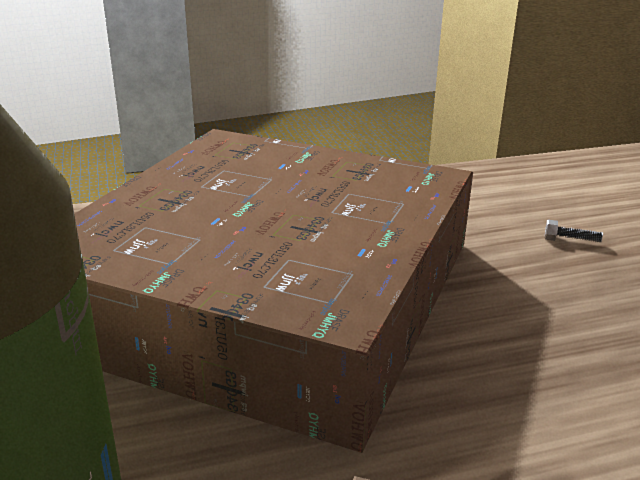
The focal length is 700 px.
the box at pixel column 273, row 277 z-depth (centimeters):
25.5
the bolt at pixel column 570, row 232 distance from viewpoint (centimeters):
36.8
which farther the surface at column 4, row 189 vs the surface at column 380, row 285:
surface at column 380, row 285
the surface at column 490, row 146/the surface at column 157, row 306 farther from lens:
surface at column 490, row 146
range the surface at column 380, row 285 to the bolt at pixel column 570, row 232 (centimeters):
16.2
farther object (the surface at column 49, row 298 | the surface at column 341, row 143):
surface at column 341, row 143
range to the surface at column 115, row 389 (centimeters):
26.4
